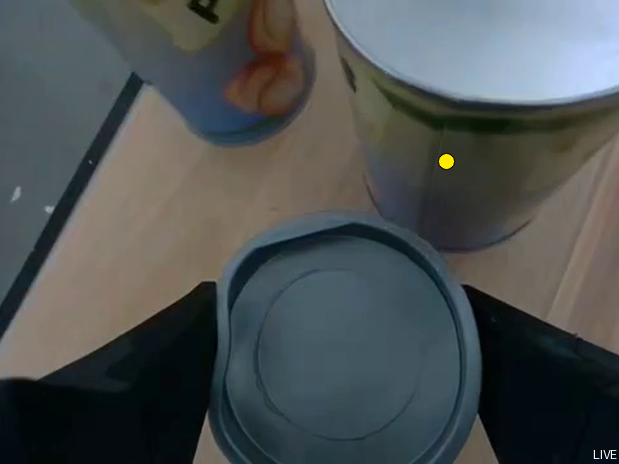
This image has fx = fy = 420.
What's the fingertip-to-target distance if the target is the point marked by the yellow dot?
47 millimeters
